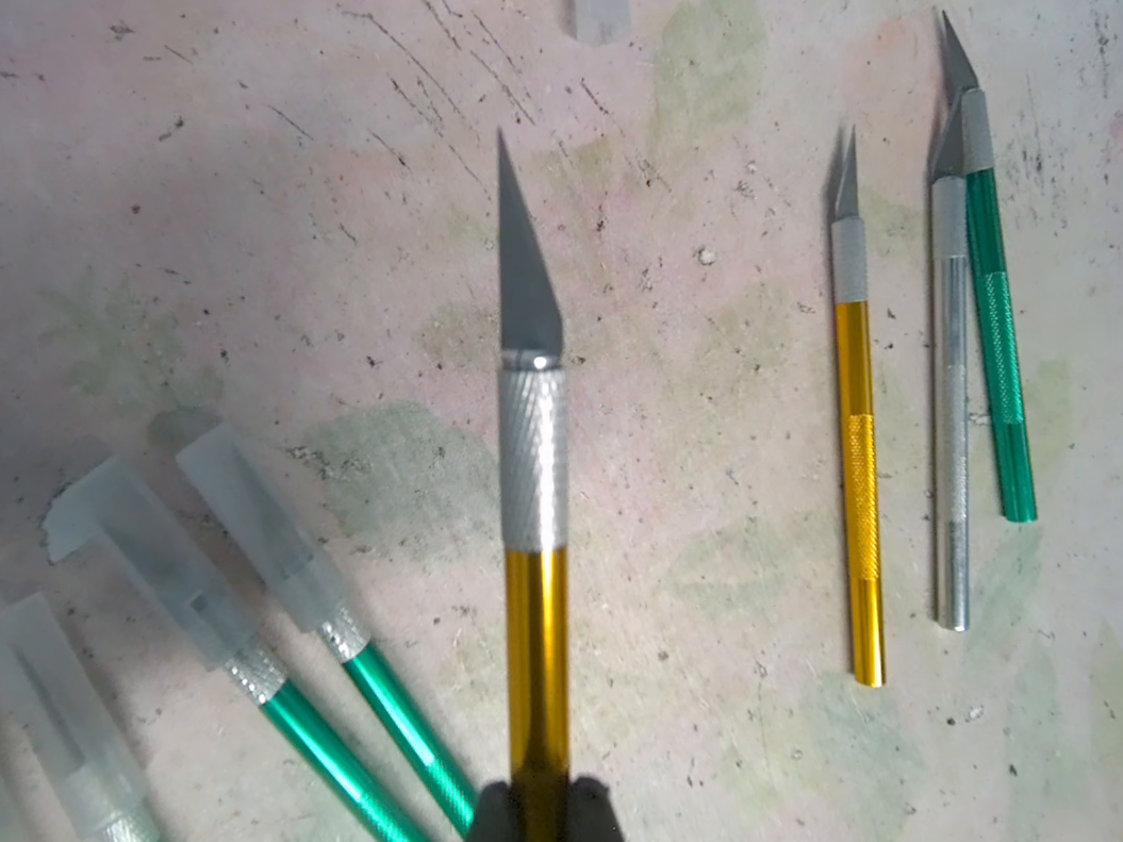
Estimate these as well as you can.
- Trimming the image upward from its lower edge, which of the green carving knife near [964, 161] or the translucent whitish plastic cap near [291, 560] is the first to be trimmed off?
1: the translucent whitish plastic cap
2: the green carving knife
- 1
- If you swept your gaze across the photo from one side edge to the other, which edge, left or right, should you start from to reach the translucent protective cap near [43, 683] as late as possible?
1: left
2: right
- 2
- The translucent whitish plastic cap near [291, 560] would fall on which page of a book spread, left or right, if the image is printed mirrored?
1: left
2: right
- 2
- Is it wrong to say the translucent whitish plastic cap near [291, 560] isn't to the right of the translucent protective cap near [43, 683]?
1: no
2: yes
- 2
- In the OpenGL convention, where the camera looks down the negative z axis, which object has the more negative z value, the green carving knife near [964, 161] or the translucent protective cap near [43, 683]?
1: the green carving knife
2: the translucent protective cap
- 1
